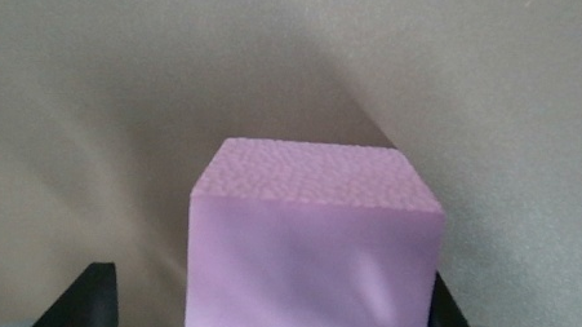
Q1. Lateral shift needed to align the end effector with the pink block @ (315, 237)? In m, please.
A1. 0.015 meters to the right.

